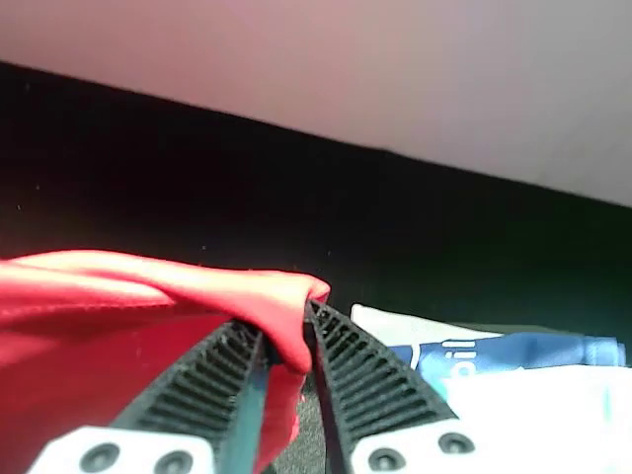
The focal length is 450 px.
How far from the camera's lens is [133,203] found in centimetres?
33.4

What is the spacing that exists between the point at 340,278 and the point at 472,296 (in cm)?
10.5

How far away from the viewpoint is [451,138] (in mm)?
369

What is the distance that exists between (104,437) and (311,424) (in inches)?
9.25

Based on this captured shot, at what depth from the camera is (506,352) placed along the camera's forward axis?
0.273 metres

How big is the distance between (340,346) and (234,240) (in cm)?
23.6

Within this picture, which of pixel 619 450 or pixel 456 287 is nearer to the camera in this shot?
pixel 619 450

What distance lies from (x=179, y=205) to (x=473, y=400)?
23.8cm

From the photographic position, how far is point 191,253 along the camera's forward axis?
0.325m

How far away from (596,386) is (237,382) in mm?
239

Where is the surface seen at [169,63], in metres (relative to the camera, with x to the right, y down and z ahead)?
(-0.108, -0.125, 0.341)

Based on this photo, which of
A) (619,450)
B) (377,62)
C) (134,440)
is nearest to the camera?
(134,440)

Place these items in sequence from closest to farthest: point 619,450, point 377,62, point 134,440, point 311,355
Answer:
1. point 134,440
2. point 311,355
3. point 619,450
4. point 377,62

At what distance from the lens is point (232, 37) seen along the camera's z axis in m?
0.312

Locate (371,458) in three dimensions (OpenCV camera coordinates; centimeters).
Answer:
(1.0, 3.8, 7.5)

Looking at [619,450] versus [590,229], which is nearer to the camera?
[619,450]

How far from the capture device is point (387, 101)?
1.126 ft

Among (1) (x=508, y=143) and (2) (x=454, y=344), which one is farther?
(1) (x=508, y=143)

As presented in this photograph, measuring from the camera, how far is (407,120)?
358mm

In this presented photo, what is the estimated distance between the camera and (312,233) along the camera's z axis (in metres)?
0.349

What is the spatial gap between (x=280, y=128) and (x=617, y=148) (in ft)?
0.881

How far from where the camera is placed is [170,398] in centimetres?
9.0

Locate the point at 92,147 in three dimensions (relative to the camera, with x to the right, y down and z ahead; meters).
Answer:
(-0.169, -0.063, 0.348)
